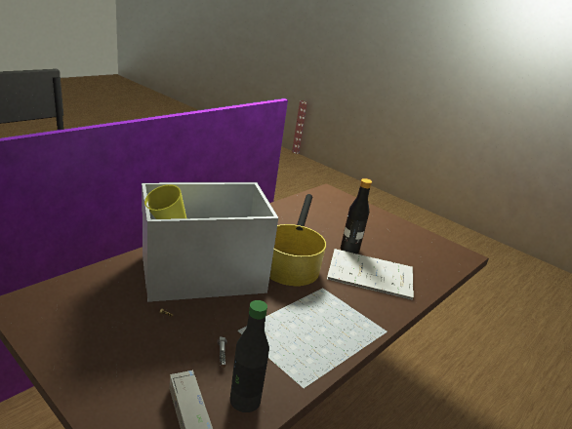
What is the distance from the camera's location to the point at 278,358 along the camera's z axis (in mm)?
1014

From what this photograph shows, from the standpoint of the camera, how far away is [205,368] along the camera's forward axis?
958 mm

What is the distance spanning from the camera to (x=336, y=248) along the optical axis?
1474 millimetres

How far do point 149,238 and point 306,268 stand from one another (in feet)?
1.380

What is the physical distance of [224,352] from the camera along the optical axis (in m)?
0.990

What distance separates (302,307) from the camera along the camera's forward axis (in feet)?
3.885

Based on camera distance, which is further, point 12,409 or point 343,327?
point 12,409

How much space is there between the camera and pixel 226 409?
87.6cm

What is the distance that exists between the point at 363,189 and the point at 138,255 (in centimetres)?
65.8

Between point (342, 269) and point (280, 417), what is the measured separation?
55.2cm

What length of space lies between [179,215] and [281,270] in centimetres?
31.3

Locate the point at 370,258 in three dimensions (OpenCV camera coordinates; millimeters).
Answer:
(251, 134, 1427)

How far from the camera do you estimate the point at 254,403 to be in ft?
2.854

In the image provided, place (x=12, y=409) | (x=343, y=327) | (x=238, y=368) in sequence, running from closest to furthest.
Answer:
(x=238, y=368), (x=343, y=327), (x=12, y=409)

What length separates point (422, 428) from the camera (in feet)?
5.442

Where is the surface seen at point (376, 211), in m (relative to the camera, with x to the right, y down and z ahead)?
(0.329, -0.010, 1.757)
